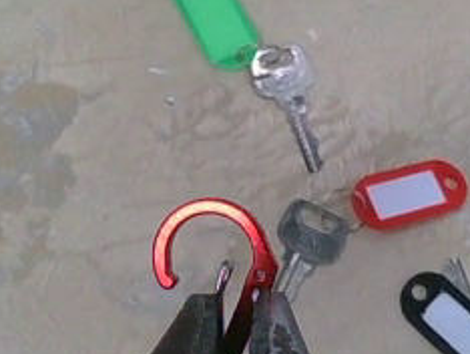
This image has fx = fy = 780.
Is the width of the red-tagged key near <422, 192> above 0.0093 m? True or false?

true

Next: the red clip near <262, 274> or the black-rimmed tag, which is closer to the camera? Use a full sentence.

The nearer to the camera, of the red clip near <262, 274> and the black-rimmed tag, is the red clip.

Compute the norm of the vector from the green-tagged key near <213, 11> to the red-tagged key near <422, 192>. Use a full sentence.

The real-world distance between the green-tagged key near <213, 11> and the red-tagged key near <422, 192> is approximately 0.106 m.

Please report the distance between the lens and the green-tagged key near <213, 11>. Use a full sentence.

By my estimate, the green-tagged key near <213, 11> is 0.301 m from the camera.

